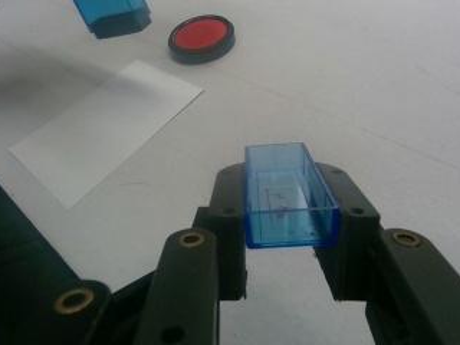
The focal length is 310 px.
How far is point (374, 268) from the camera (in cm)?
7.3
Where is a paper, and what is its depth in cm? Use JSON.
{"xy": [81, 145], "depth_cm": 26.4}
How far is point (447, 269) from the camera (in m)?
0.060
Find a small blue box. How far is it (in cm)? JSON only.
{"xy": [292, 210], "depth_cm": 7.8}
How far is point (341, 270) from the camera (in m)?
0.077
